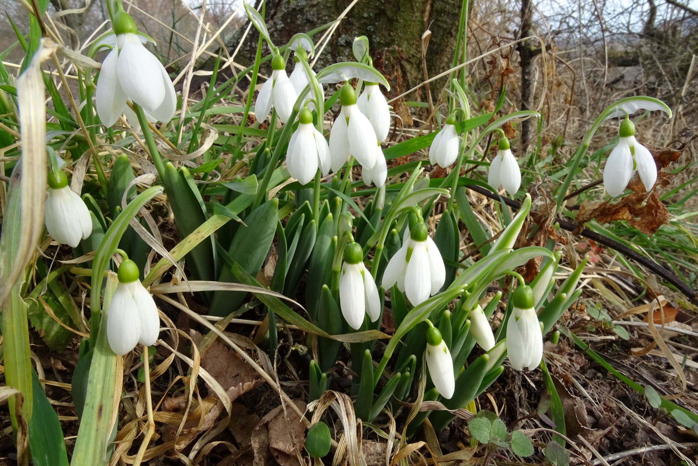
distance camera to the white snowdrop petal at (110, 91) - 5.5 inches
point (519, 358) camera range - 5.6 inches
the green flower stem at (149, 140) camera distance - 6.2 inches
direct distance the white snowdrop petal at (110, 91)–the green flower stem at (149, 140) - 0.8 inches
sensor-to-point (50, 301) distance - 7.2 inches
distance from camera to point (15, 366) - 5.4 inches
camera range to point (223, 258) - 7.3 inches
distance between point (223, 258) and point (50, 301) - 2.3 inches
